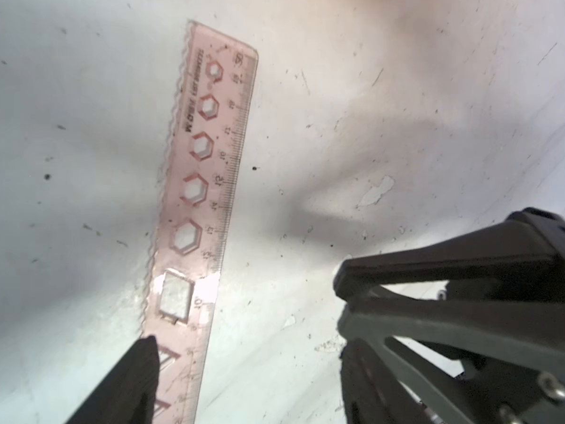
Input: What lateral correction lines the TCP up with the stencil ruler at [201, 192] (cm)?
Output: left: 2.2 centimeters
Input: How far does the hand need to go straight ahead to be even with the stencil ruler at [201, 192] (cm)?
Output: about 5.2 centimeters
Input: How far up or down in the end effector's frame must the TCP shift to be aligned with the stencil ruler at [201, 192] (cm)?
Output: up: 2.4 centimeters
